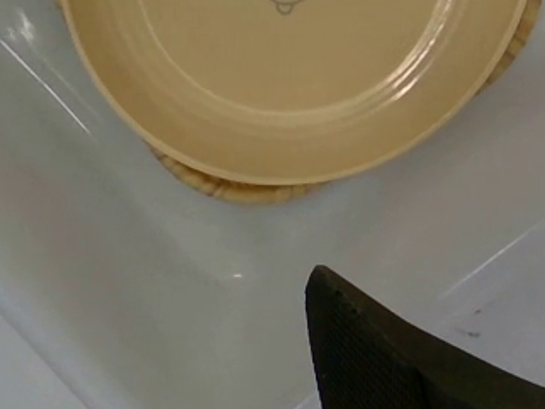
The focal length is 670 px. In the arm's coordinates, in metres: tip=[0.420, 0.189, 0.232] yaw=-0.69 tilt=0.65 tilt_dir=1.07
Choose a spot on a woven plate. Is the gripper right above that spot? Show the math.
Woven plate: pixel (236, 192)
Where the gripper would land: (217, 149)
Gap right in the image ≈ 0.009 m
Gap up in the image ≈ -0.024 m
Image right, in the arm's axes = (cos(yaw), sin(yaw)) = (cos(-0.69), sin(-0.69)) = (0.771, -0.637)
Image up, in the arm's axes = (-sin(yaw), cos(yaw)) = (0.637, 0.771)
Move = gap right · image right + gap up · image up = 0.009 · (0.771, -0.637) + (-0.024) · (0.637, 0.771) = (-0.008, -0.024) m
Target = tip + move = (0.420, 0.189) + (-0.008, -0.024) = (0.412, 0.165) m
Length of the move = √((-0.008)² + (-0.024)²) = 0.025 m
Lined up (within 0.02 m)? 0.025 ≥ 0.02, so no
